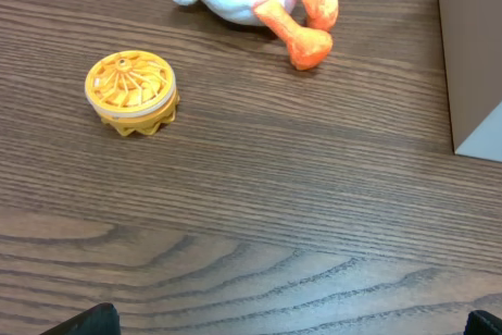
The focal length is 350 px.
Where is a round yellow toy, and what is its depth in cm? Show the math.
Position in the image: (132, 92)
Endpoints: (86, 95), (176, 91)
Apparent size = √((176 - 86)² + (95 - 91)²) = 90 px
Physical size ≈ 5.0 cm
Depth = focal length · physical size / apparent size = 350 · 5.0 / 90 = 19.4 cm
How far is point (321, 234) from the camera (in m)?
0.205
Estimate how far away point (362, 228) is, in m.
0.209
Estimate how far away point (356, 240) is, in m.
0.205
